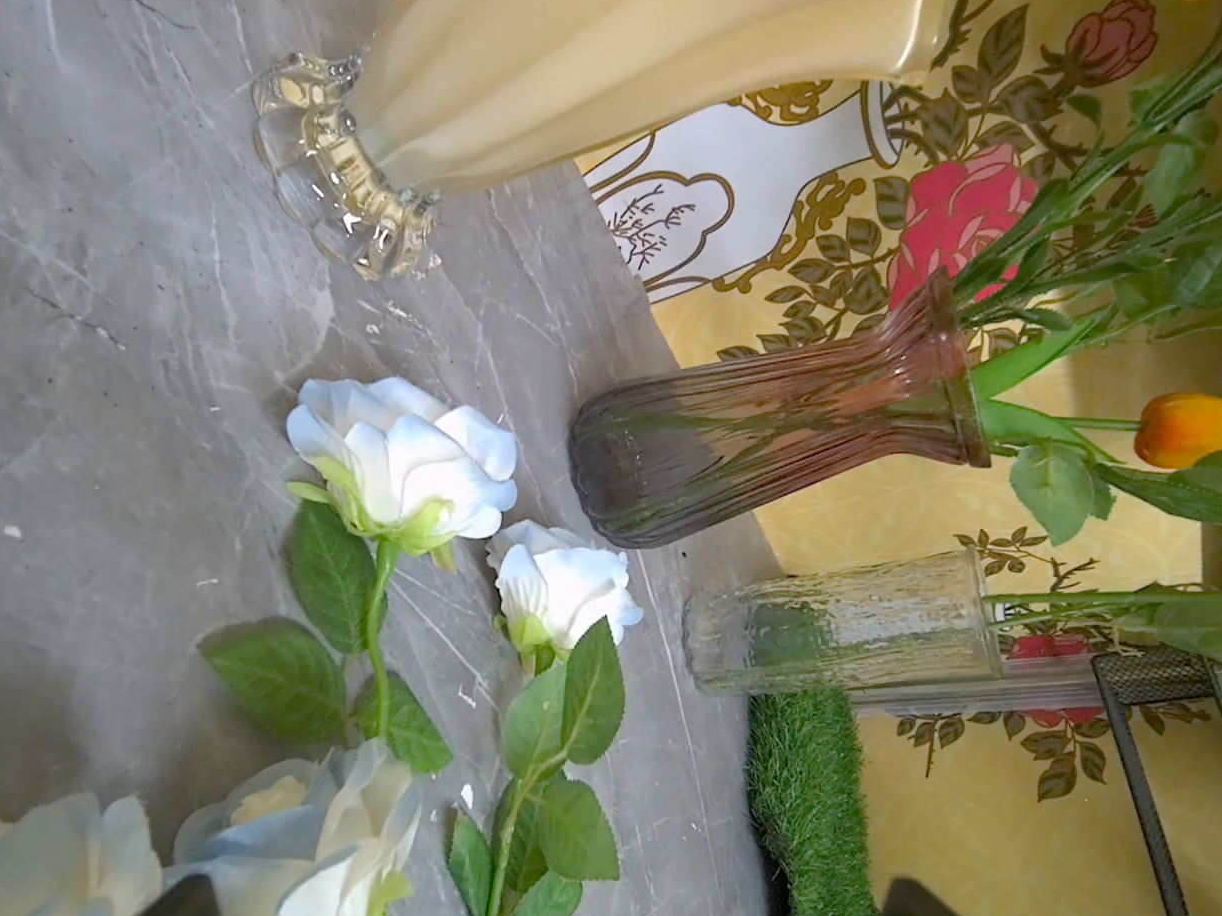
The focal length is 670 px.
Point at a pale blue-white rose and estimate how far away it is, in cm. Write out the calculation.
Position in the image: (416, 463)
Edges: (288, 418), (507, 509)
Size in the image = sqrt((507 - 288)^2 + (509 - 418)^2) = 237 px
True size: about 8.7 cm
Distance from the camera = focal length * true size / size in the image = 670 * 8.7 / 237 = 24.6 cm
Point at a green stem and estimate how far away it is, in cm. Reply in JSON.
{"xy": [383, 546], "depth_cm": 26.0}
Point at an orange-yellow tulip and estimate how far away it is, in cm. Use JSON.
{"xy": [1189, 425], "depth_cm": 31.4}
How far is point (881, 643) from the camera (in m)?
0.435
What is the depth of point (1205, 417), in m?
0.313
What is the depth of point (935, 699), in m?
0.863
